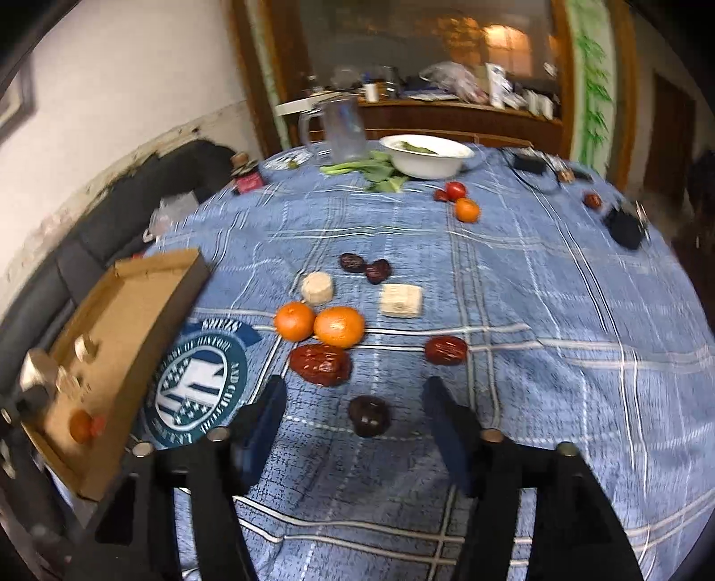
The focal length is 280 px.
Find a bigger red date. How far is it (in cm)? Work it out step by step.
Position in the image: (319, 364)
Edges: (288, 358), (351, 371)
Apparent span = √((351 - 288)² + (371 - 358)²) = 64 px
Physical span ≈ 4.4 cm
Distance from the camera = focal length × physical span / apparent span = 280 × 4.4 / 64 = 19.2 cm
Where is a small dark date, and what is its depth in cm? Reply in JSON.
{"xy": [368, 416], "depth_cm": 15.5}
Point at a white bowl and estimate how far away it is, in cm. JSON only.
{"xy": [426, 157], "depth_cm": 35.3}
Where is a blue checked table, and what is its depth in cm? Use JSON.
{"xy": [558, 313], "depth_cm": 19.1}
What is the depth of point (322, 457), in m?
0.152
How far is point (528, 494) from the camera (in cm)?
10.9
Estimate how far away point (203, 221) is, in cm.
40.7
